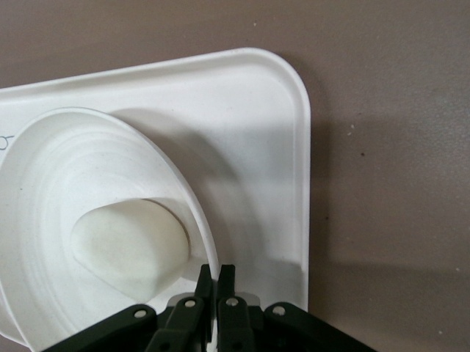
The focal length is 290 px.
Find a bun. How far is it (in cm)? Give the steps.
Pixel: (129, 246)
Opposite edges: (91, 211), (177, 277)
Span in pixels = √((177 − 91)² + (277 − 211)²) = 108 px
Physical span ≈ 6.1 cm
Distance from the camera = focal length × physical span ÷ span in pixels = 290 × 6.1 ÷ 108 = 16.4 cm
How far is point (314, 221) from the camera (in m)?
0.148
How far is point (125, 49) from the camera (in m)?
0.186
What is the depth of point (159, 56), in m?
0.175
